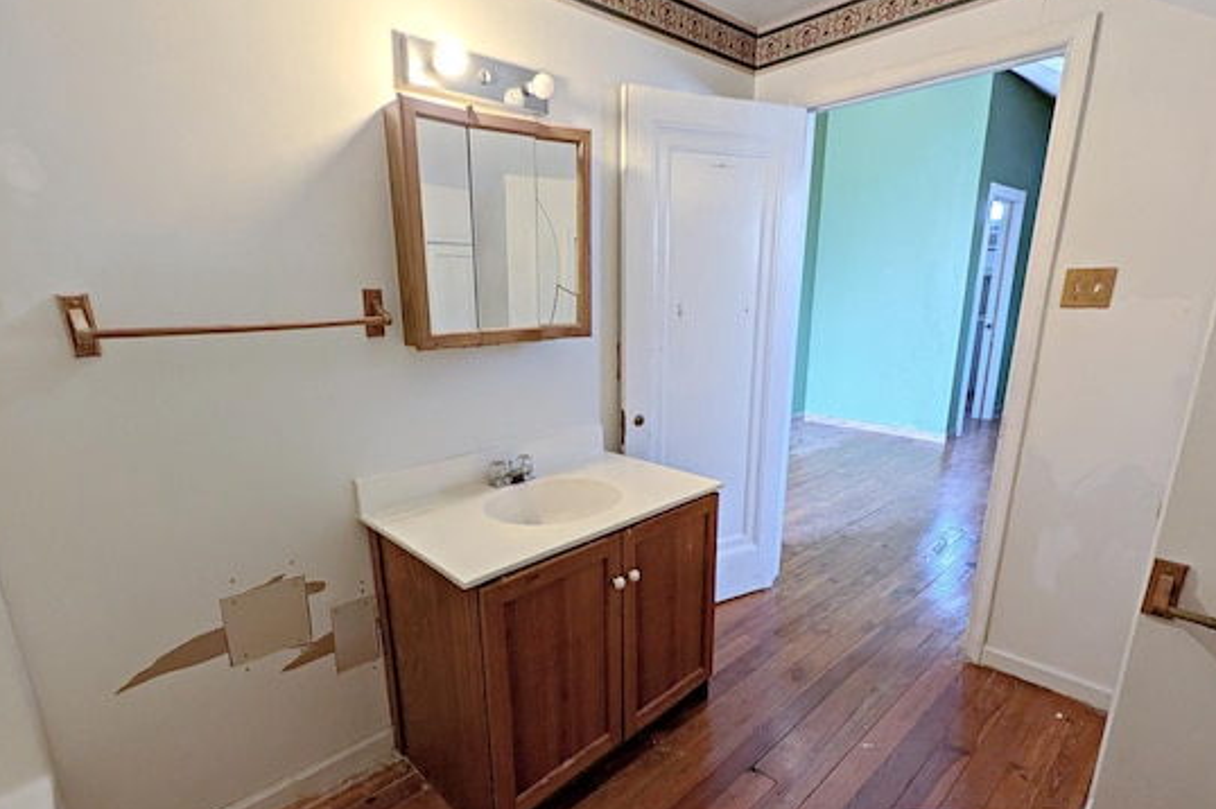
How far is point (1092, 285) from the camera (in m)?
1.823
